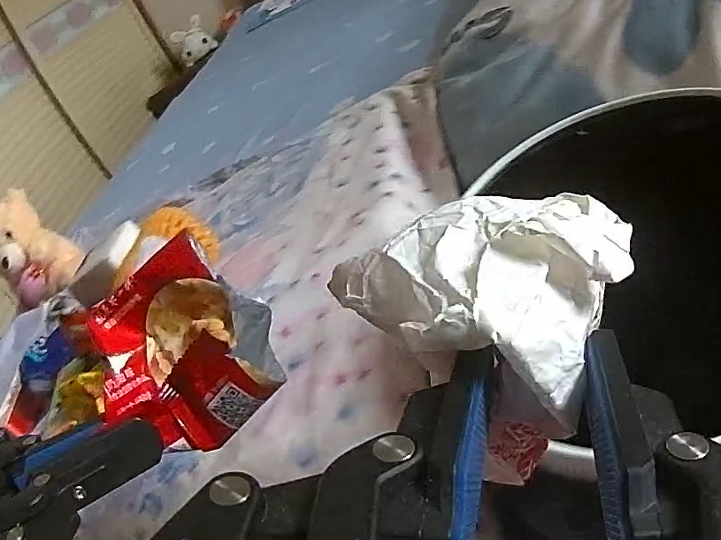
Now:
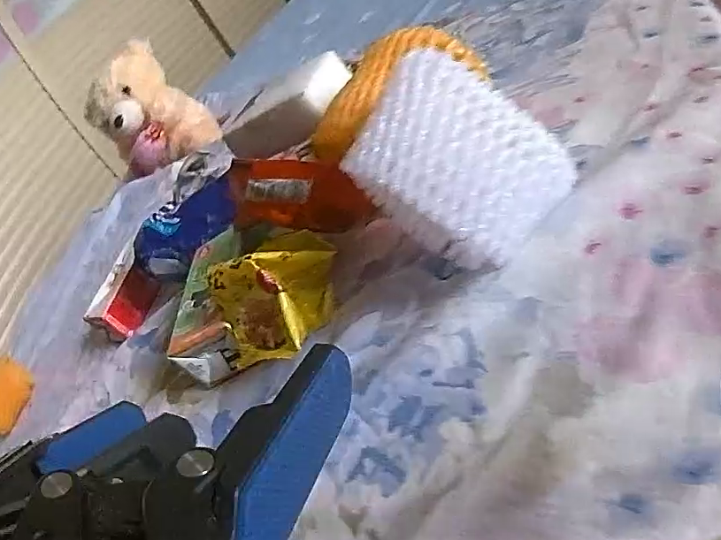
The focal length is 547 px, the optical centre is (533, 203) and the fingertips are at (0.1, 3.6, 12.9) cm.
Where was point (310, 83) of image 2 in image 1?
[113, 249]
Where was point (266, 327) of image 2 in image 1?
[92, 418]
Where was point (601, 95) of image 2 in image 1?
[295, 242]
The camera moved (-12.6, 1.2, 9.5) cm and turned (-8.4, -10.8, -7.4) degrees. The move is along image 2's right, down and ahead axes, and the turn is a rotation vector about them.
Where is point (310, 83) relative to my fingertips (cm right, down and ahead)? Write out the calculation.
Match in image 1: (113, 249)
Lens distortion: too large to triangulate
Depth ≈ 27.6 cm
Right of the camera ≈ -12.2 cm
Down from the camera ≈ -6.6 cm
From the fingertips = (right, down, depth) − fingertips = (-12.2, -6.6, 27.6) − (0.1, 3.6, 12.9) = (-12.3, -10.2, 14.7) cm
Between the fingers? no
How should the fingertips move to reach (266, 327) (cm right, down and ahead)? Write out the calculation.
Match in image 1: (92, 418)
Lens distortion: too large to triangulate
Depth ≈ 20.6 cm
Right of the camera ≈ -11.2 cm
Down from the camera ≈ 5.2 cm
From the fingertips = (right, down, depth) − fingertips = (-11.2, 5.2, 20.6) − (0.1, 3.6, 12.9) = (-11.3, 1.6, 7.7) cm
Between the fingers? no
